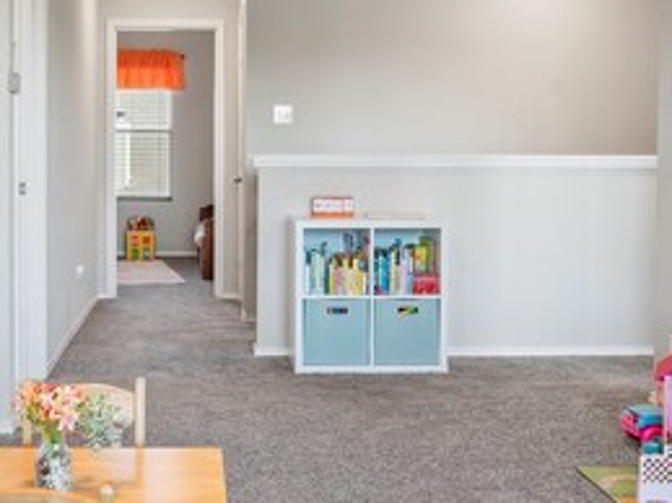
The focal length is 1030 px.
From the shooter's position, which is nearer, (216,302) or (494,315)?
(494,315)

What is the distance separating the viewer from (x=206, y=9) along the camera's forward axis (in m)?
7.86

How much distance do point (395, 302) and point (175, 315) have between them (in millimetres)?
2210

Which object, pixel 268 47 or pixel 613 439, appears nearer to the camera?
pixel 613 439

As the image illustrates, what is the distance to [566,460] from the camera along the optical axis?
4.11 metres

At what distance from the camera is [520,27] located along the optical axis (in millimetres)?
6979

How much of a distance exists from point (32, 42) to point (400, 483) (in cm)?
281

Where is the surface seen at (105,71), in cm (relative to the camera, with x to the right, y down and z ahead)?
(-179, -139, 772)

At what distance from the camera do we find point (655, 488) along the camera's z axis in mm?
3447

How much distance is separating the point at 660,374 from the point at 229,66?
487 cm

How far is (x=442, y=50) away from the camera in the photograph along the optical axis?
6.90m

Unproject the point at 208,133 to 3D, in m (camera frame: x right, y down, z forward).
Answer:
(-1.40, -1.30, 11.13)

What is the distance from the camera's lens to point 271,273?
586cm

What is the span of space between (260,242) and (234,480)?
2.29m

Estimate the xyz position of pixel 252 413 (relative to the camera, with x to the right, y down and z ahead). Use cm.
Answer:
(-38, 71, 462)

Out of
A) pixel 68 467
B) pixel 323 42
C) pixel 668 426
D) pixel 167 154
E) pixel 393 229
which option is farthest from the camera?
pixel 167 154

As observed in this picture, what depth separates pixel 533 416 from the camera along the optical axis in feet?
15.6

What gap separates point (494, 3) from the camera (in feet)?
22.7

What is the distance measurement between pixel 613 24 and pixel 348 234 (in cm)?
265

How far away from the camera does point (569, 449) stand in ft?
13.9

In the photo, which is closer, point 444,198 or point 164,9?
point 444,198

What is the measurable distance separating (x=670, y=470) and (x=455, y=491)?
698mm

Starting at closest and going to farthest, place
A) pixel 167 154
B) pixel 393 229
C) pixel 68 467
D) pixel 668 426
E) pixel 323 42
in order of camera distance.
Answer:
pixel 68 467, pixel 668 426, pixel 393 229, pixel 323 42, pixel 167 154
